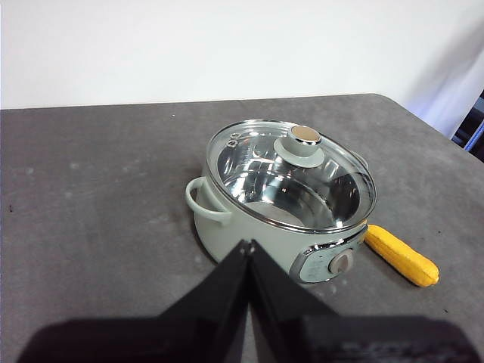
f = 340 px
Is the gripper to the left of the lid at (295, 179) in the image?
yes
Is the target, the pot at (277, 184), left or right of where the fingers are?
right
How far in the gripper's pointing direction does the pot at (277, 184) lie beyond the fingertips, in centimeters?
42.2 cm
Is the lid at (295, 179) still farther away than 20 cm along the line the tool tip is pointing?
yes
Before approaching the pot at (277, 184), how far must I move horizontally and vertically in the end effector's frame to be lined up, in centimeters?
right: 5.1 cm / down: 13.4 cm
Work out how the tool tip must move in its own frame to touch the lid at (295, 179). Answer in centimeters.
right: 7.8 cm / down: 12.0 cm / forward: 41.0 cm
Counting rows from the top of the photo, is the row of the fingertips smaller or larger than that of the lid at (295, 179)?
larger
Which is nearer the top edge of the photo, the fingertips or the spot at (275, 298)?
the fingertips
